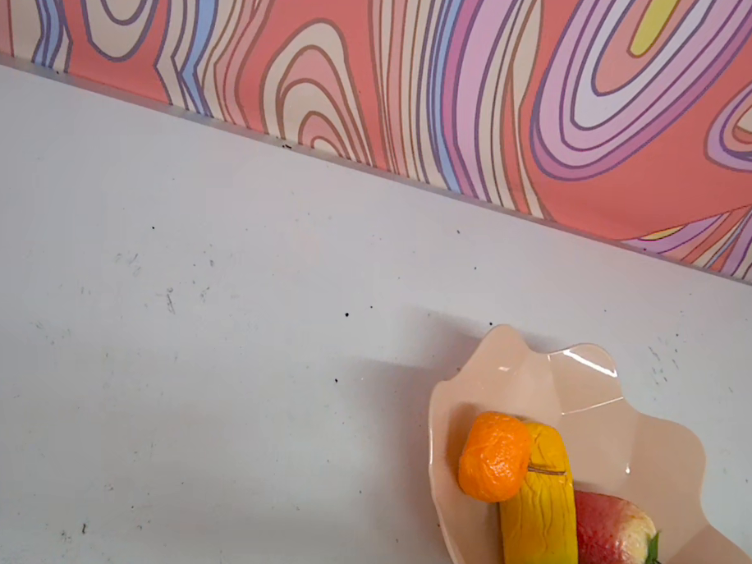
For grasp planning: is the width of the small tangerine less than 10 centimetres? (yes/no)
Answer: Yes.
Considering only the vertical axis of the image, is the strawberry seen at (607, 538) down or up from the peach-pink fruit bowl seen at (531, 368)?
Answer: Down.
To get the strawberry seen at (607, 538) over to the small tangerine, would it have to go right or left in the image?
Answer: Left.
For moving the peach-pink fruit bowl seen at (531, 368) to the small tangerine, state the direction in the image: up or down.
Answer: Down.
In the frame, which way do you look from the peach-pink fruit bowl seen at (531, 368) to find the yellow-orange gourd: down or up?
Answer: Down.
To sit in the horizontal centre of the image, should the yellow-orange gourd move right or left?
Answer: Left.
